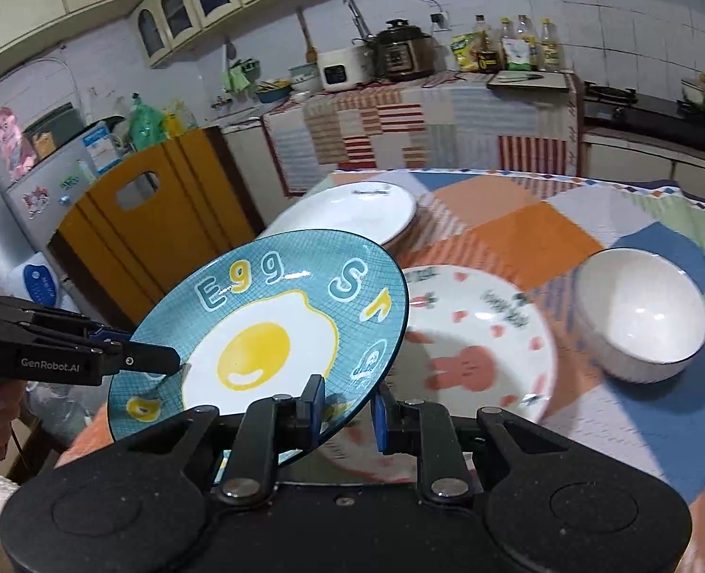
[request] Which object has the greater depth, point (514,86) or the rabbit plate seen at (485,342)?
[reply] I think point (514,86).
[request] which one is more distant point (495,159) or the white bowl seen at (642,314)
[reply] point (495,159)
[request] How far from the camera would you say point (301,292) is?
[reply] 0.219 metres or so.
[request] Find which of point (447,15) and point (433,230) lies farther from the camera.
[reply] My answer is point (447,15).
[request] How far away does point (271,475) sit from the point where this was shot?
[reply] It's roughly 0.059 metres from the lens.
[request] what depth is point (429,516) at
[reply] That's 0.049 metres.
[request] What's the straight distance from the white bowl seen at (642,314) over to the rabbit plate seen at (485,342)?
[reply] They're about 0.146 metres apart.
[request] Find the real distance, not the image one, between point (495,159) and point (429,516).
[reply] It comes to 1.315 metres.
